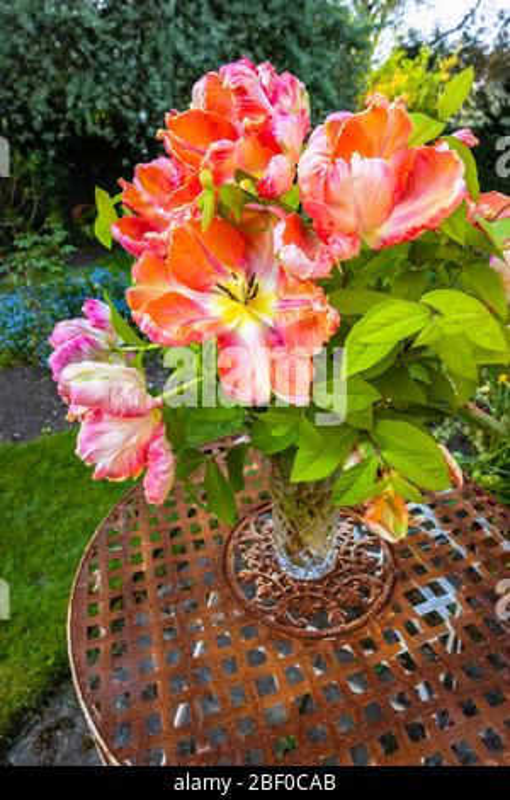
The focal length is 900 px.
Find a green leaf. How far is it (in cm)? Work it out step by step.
Pixel: (383, 332)
Edge pixels: (347, 360), (419, 303)
Span in the image = sqrt((419 - 347)^2 + (360 - 303)^2) = 92 px
Actual span ≈ 6.4 cm
Depth = focal length * actual span / span in the image = 900 * 6.4 / 92 = 62.6 cm
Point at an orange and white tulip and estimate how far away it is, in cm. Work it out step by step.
Pixel: (235, 307)
Edge pixels: (145, 254), (310, 361)
Span in the image = sqrt((310 - 145)^2 + (361 - 254)^2) = 197 px
Actual span ≈ 14.3 cm
Depth = focal length * actual span / span in the image = 900 * 14.3 / 197 = 65.3 cm
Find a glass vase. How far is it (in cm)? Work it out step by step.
Pixel: (303, 525)
Edge pixels: (279, 458), (315, 579)
Span in the image = sqrt((315 - 279)^2 + (579 - 458)^2) = 126 px
Actual span ≈ 13.8 cm
Depth = focal length * actual span / span in the image = 900 * 13.8 / 126 = 98.6 cm
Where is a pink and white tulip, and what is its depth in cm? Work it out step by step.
Pixel: (128, 450)
Edge pixels: (82, 422), (172, 475)
Span in the image = sqrt((172 - 82)^2 + (475 - 422)^2) = 104 px
Actual span ≈ 8.5 cm
Depth = focal length * actual span / span in the image = 900 * 8.5 / 104 = 73.6 cm
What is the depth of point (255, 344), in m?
0.656
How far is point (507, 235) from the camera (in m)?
0.678
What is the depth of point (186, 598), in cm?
103.4
